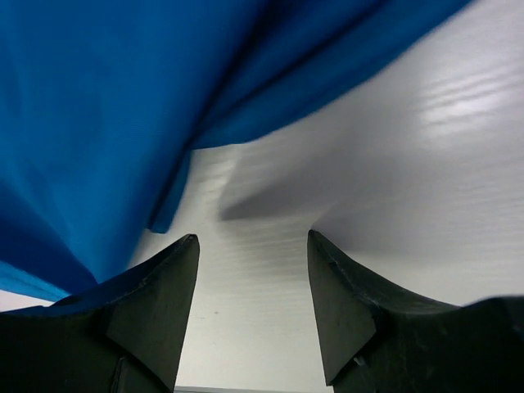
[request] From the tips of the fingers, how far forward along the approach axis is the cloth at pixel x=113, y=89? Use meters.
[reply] 0.046 m.
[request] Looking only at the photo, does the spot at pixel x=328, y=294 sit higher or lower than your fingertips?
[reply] Lower.
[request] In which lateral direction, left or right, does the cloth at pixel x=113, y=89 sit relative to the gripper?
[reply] Left.
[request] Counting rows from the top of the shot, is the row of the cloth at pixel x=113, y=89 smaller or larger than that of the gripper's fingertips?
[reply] Smaller.
